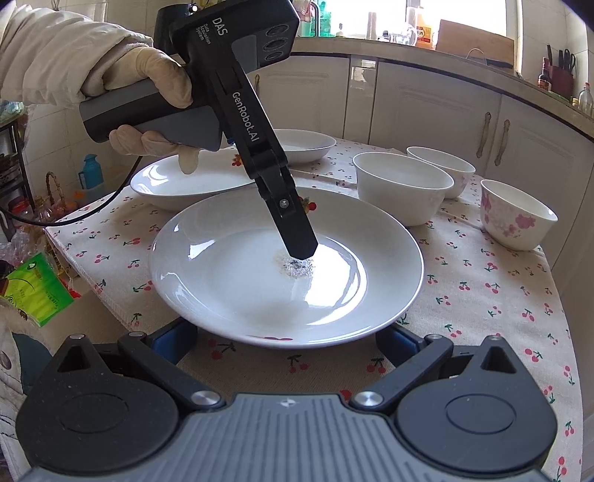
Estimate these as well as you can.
Find the distance between the surface at (386, 162) and the camera. [inches] 12.0
Looking at this photo, would you say the surface at (524, 227) is nearer to the camera than the surface at (202, 277)? no
need distance the surface at (202, 277) to the surface at (137, 88)
[inches] 5.9
Estimate the true distance between the surface at (417, 357) and the surface at (386, 162). [inches] 11.1
